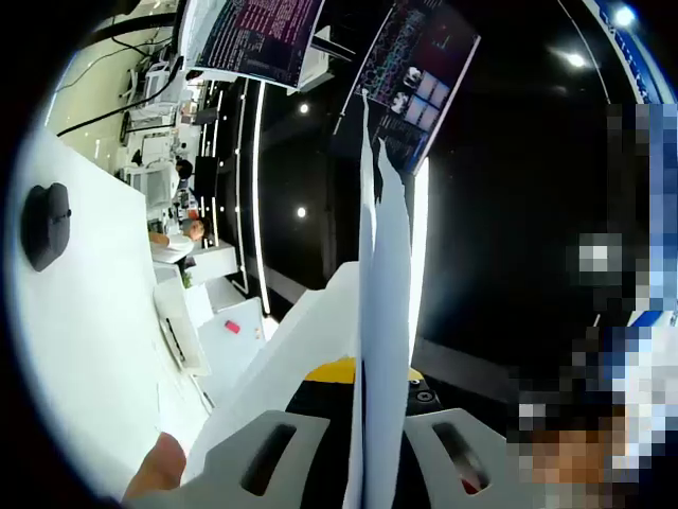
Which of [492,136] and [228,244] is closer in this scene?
[492,136]

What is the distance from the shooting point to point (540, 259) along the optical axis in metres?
1.449

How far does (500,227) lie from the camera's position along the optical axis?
165.6 centimetres

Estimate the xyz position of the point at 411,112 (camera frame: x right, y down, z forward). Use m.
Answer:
(0.152, -0.406, 0.531)

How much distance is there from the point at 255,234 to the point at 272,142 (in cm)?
188.5

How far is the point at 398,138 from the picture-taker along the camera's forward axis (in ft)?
1.892

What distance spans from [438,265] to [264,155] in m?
3.656

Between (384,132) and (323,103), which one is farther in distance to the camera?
(323,103)

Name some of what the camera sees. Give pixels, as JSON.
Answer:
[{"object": "monitors", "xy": [259, 32]}, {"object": "tilted white table", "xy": [96, 350]}]

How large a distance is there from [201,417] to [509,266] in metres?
2.331

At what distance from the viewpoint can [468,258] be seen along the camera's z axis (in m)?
1.896

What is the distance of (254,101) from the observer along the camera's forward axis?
3.743 m

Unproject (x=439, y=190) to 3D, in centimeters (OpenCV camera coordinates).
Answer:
(75.8, -61.1, 193.8)

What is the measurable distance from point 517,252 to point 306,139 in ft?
10.129

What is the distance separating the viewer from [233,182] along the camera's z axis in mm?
4807

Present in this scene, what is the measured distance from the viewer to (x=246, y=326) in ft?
4.174

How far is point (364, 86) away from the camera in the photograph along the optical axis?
0.428 m

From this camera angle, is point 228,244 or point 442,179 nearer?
point 442,179
